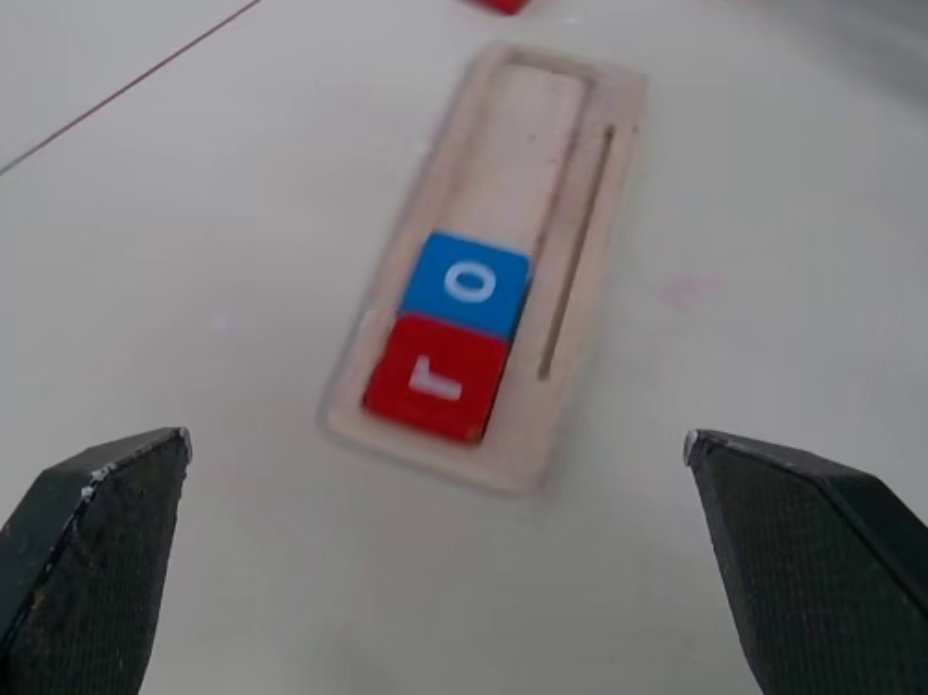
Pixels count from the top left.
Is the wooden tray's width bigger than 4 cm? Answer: yep
